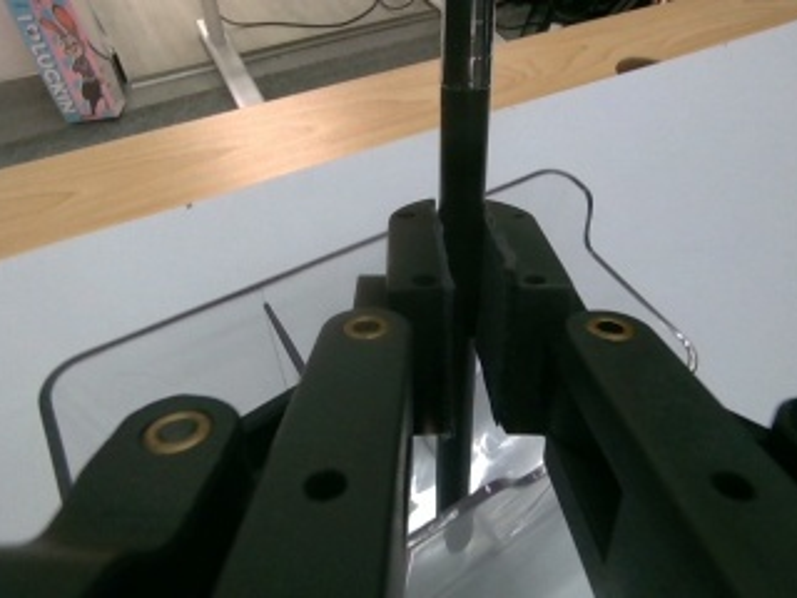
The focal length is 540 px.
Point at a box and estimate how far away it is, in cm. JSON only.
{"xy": [58, 23], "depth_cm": 116.8}
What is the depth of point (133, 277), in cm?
23.9
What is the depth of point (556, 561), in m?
0.179
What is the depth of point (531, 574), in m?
0.176
